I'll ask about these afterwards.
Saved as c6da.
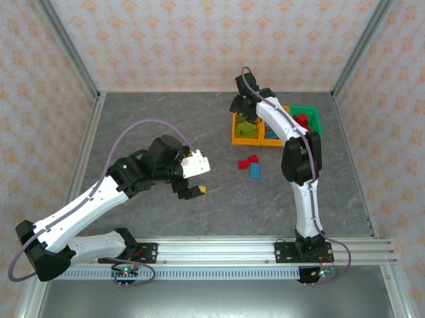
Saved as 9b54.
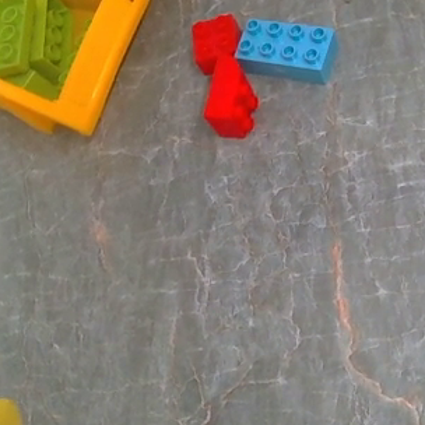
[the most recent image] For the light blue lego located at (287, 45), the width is 35 millimeters.
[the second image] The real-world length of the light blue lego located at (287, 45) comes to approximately 65 millimeters.
